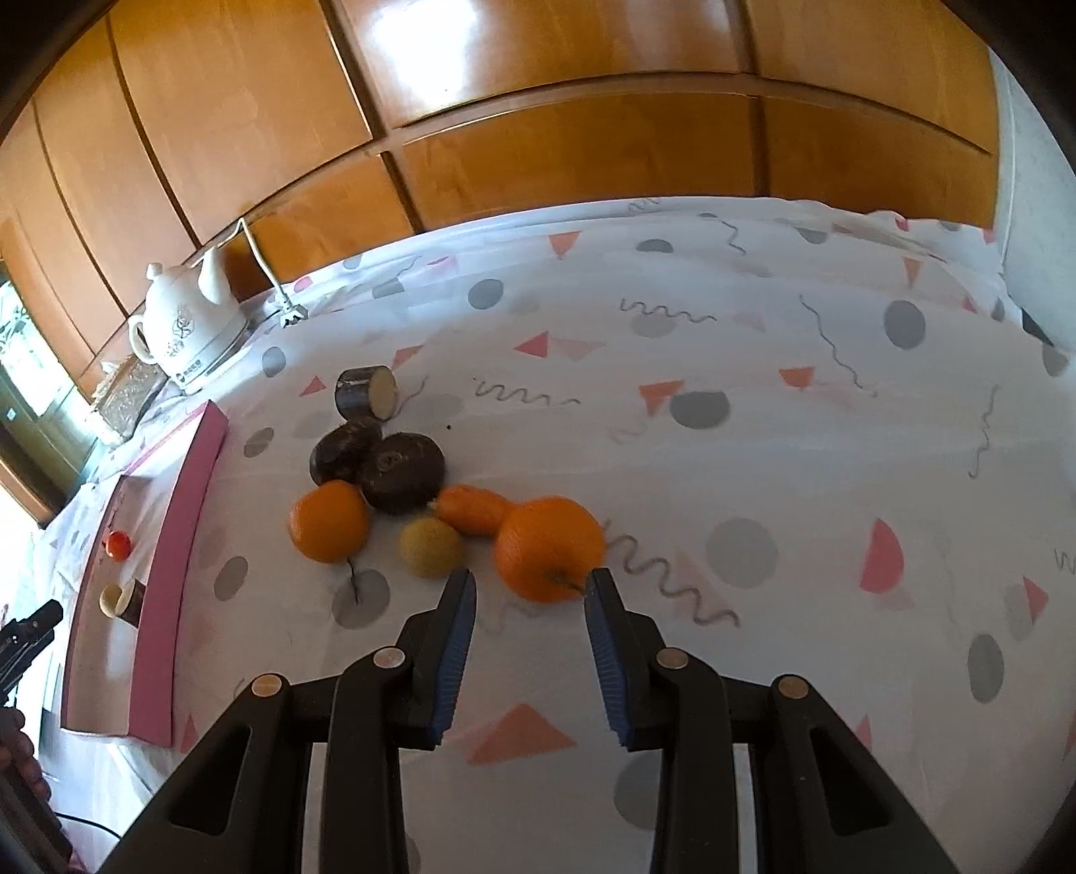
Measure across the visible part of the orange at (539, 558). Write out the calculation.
Physical size ~ 3.8 cm
Endpoints: (515, 591), (580, 505)
Apparent size = sqrt((580 - 515)**2 + (591 - 505)**2) = 108 px
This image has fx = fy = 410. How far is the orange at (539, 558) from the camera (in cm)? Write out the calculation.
Depth = focal length * physical size / apparent size = 410 * 3.8 / 108 = 14.4 cm
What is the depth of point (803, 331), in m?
0.209
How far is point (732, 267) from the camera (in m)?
0.245
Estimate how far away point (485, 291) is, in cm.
31.1
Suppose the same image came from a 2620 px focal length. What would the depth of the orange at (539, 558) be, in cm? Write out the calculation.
Depth = focal length * physical size / apparent size = 2620 * 3.8 / 108 = 92.2 cm
